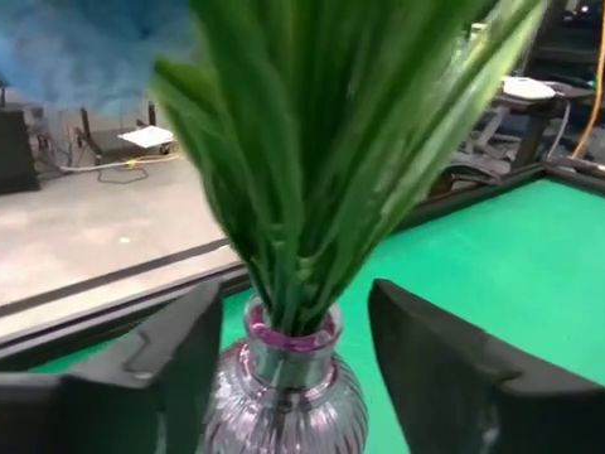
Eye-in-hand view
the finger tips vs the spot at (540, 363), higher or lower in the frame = higher
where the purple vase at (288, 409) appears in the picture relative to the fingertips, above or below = below
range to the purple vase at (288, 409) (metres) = 0.129
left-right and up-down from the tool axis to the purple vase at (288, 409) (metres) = 0.001 right, 0.042 down
